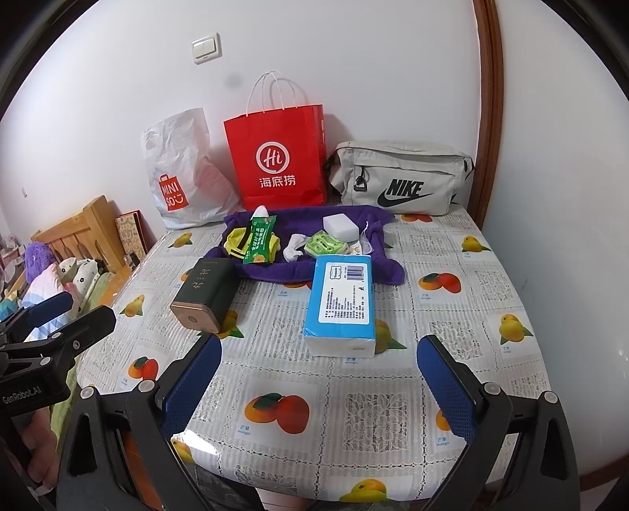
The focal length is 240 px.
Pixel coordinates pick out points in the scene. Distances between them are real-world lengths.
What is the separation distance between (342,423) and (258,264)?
0.297 metres

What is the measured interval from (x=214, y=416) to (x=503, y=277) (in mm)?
569

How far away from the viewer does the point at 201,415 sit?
0.842ft

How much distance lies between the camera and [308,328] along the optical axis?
29.9 centimetres

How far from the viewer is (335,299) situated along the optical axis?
1.073 feet

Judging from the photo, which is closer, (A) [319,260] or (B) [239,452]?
(B) [239,452]

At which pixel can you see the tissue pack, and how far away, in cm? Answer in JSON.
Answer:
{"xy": [340, 298], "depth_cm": 32.6}

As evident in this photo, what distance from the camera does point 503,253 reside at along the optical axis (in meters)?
0.573

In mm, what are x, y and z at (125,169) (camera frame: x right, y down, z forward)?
(-769, -387, 673)

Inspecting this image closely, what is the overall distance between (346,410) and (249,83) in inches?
30.47

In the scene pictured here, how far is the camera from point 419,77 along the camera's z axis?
0.470 m

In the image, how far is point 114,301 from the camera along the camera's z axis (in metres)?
0.432

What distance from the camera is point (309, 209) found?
57.6cm

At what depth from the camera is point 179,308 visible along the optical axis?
33.7 cm

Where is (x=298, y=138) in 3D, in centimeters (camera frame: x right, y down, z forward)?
(-4.8, -30.1, 51.2)

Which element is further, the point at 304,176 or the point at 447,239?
the point at 304,176

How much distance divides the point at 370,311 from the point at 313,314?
7.4 centimetres
